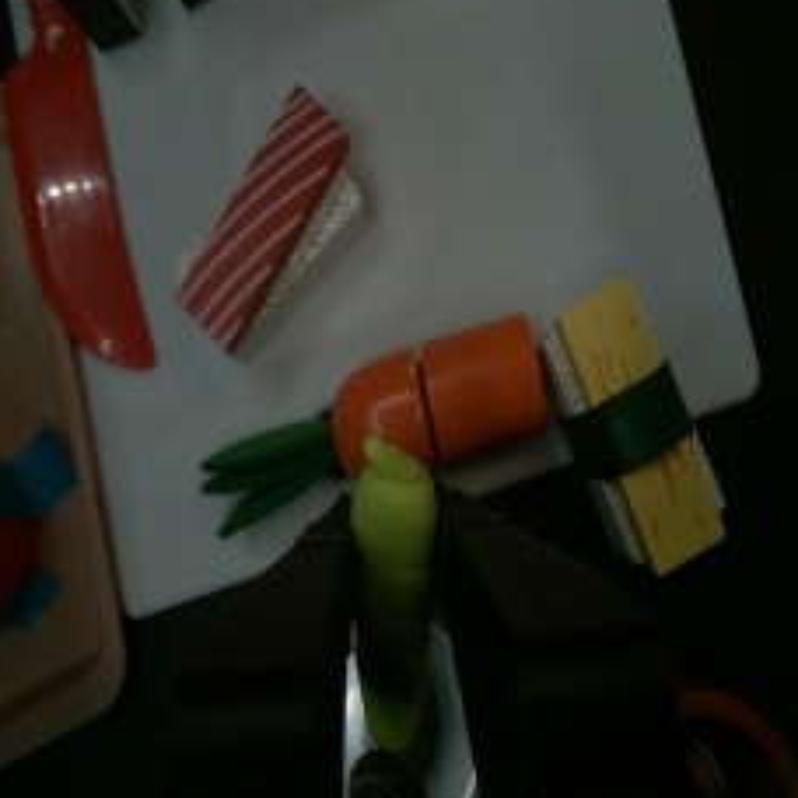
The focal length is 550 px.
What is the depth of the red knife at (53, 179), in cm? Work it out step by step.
Real size ~ 4.2 cm
Edge pixels: (17, 187), (109, 167)
Apparent size = sqrt((109 - 17)**2 + (187 - 167)**2) = 94 px
Depth = focal length * real size / apparent size = 550 * 4.2 / 94 = 24.6 cm
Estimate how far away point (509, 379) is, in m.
0.196
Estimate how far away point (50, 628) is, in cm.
24.5
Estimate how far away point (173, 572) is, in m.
0.241
